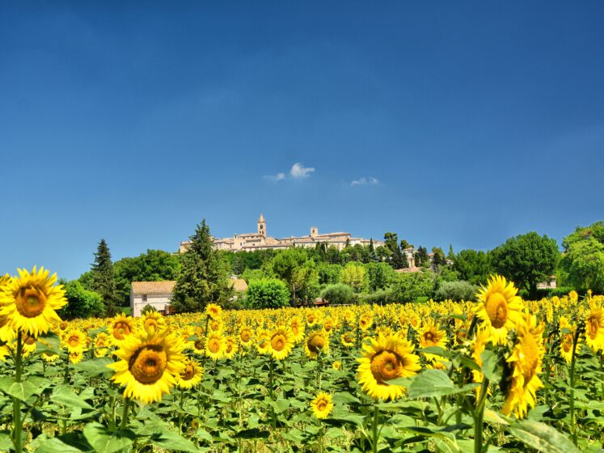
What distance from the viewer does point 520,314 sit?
7.56ft

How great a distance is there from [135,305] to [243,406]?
61.8 m

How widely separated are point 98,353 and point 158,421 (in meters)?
3.30

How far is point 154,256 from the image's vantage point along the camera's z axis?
259ft

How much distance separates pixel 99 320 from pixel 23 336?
13.4 m

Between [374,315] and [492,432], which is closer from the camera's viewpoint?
[492,432]

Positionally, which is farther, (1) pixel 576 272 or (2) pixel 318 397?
(1) pixel 576 272

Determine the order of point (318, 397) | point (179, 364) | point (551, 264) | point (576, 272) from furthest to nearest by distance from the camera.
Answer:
point (551, 264)
point (576, 272)
point (318, 397)
point (179, 364)

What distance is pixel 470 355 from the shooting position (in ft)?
7.15

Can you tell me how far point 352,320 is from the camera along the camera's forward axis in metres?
9.66

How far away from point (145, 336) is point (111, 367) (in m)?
0.21

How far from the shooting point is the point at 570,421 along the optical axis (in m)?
3.77

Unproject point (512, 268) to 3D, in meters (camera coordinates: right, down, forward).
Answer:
(29.77, 5.94, 60.84)

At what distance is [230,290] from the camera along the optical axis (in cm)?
4931

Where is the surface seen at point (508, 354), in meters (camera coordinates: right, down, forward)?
(0.73, 0.46, 1.53)

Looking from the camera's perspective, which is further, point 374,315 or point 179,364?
point 374,315

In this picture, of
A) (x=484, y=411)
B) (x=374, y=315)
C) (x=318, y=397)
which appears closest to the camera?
(x=484, y=411)

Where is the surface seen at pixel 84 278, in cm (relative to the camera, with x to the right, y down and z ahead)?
(-4047, 974, 7778)

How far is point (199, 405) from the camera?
454 cm

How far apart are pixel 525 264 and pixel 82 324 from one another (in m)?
61.9

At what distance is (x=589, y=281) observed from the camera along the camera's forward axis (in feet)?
155

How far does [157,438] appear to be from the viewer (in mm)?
1985

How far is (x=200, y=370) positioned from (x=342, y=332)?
197 inches
